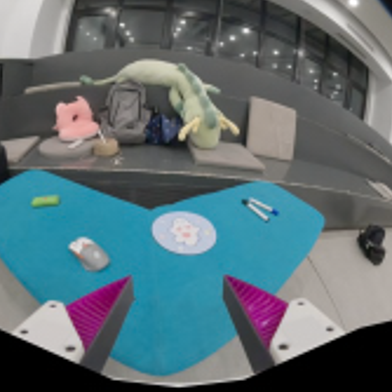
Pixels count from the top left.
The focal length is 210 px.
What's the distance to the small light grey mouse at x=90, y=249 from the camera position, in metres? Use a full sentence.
From the lens, the small light grey mouse at x=90, y=249 is about 0.444 metres away.
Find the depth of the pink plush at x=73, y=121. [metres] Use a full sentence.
The distance between the lens and the pink plush at x=73, y=121 is 1.185 metres.
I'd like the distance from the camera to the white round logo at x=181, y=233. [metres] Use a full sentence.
The white round logo at x=181, y=233 sits 0.611 metres from the camera.
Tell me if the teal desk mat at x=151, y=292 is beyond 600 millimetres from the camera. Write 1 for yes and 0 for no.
0
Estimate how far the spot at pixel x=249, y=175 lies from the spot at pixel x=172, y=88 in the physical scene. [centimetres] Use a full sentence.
A straight line from the spot at pixel x=172, y=88 to the spot at pixel x=249, y=175 would be 79.4 centimetres long.
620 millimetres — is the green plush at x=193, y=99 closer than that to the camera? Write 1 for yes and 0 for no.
0
